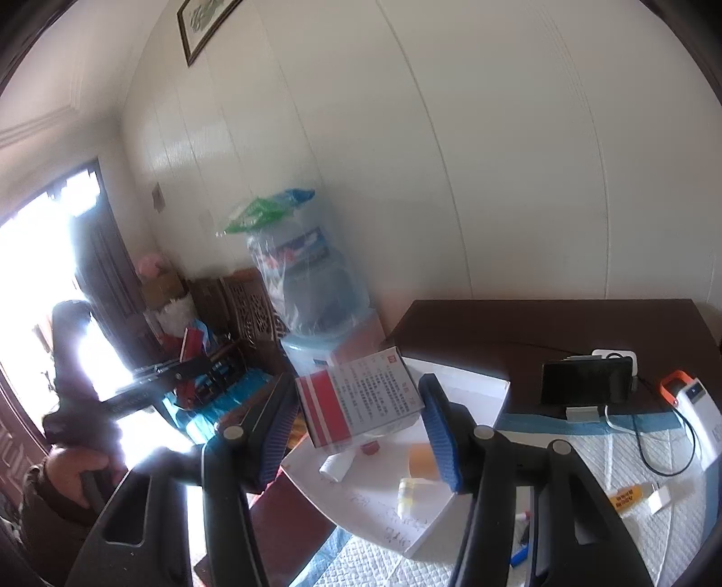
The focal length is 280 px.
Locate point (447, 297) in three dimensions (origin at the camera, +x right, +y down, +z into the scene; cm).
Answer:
(25.7, -2.3, 78.4)

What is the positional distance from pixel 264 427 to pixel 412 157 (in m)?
0.694

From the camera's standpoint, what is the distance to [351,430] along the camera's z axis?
9.7 centimetres

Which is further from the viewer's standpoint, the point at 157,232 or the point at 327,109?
the point at 157,232

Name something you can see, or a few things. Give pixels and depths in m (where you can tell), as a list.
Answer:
- yellow vial (407, 494): 0.309 m
- orange-edged power bank (691, 402)
- red cap (368, 448)
- white tube (335, 465): 0.355 m

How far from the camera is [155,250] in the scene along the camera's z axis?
6.925 feet

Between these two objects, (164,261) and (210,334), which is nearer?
(210,334)

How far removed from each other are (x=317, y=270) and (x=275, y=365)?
747mm

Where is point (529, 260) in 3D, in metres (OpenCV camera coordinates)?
(0.416, -0.110, 0.584)

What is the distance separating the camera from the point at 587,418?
0.279 m

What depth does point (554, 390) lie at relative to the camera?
1.060ft

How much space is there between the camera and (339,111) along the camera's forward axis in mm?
636

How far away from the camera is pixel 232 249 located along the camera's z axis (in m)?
1.319

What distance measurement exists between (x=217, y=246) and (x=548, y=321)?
153.0cm

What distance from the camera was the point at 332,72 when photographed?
570mm

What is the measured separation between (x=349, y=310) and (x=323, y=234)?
0.232 meters

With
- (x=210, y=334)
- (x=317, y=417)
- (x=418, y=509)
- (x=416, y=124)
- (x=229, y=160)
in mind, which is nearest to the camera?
(x=317, y=417)

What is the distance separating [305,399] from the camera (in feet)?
0.351
